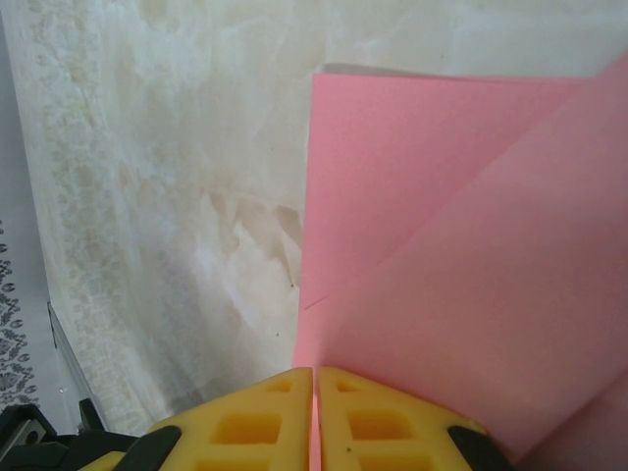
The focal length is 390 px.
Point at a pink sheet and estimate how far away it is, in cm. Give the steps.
Position in the image: (465, 244)
Opposite edges: (461, 80), (461, 412)
Apparent span = 412 − 80 = 332 px
Physical span ≈ 5.5 cm
Depth = focal length × physical span ÷ apparent span = 390 × 5.5 ÷ 332 = 6.5 cm
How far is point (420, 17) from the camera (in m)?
0.062
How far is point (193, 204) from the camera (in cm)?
13.4
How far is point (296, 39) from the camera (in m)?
0.083
